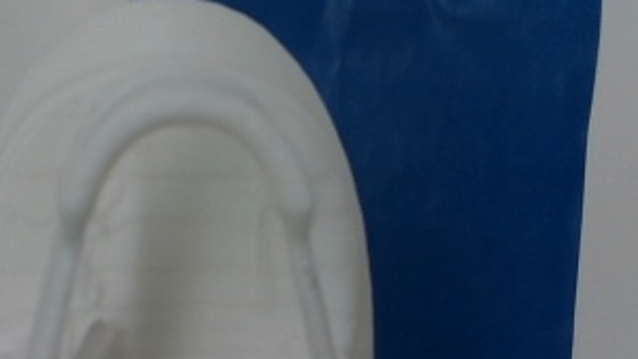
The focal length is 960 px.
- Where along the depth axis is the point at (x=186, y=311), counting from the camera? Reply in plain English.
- Somewhere near 23.2 centimeters.
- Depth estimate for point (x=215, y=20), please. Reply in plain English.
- It's roughly 23.3 centimeters from the lens.
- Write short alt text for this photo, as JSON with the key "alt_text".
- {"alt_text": "Blurry close-up of a rounded white object with a raised arch, beside a deep blue area with a pale strip at the right."}
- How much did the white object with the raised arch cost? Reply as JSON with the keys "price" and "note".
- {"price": null, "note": "The photo can't show what the object cost."}
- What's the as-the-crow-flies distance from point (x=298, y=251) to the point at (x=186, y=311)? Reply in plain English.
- Approximately 3.1 centimeters.
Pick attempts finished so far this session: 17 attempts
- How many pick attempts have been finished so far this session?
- So far, 17 attempts have been finished this session.
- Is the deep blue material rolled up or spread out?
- Spread out
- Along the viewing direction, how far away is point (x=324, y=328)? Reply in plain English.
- Its depth is about 23.6 centimeters.
